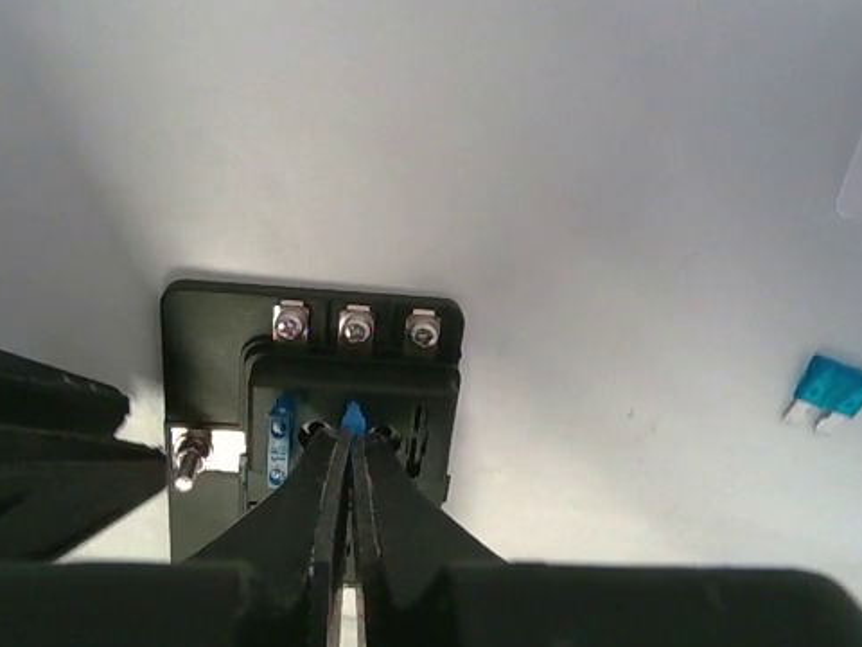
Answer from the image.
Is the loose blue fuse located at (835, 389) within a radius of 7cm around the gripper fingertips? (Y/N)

N

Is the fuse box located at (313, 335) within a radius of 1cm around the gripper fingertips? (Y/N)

N

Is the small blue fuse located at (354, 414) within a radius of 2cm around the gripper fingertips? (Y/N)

Y

